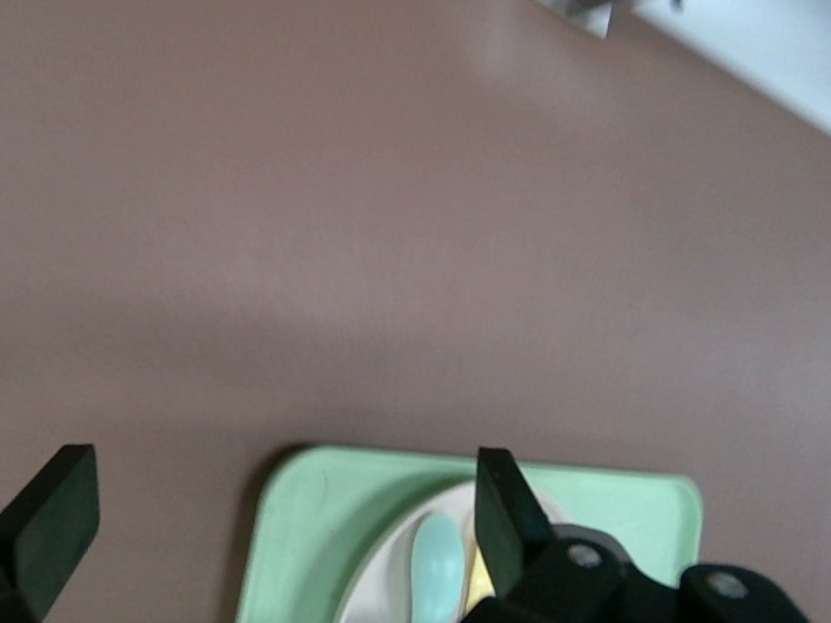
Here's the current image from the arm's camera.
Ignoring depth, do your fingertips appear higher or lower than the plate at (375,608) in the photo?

In the photo, the fingertips appear higher than the plate at (375,608).

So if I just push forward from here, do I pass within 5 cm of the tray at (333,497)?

No

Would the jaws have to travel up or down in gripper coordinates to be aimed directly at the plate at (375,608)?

In the tool frame, the vertical direction toward the plate at (375,608) is down.

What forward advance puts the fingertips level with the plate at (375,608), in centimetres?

Approximately 19.0 cm.

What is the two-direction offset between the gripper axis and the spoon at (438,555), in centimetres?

It's 7.7 cm right and 14.2 cm down in the gripper's frame.

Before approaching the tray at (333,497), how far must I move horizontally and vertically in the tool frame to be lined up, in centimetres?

Aligning the claw with the tray at (333,497) in gripper coordinates takes 1.4 cm right and 9.5 cm down.

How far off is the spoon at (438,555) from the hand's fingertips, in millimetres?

The gap is 264 mm.

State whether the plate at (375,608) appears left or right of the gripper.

I'm going with right.

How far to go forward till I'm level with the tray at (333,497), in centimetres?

Roughly 18.8 cm ahead of the tips.

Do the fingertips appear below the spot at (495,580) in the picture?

No.

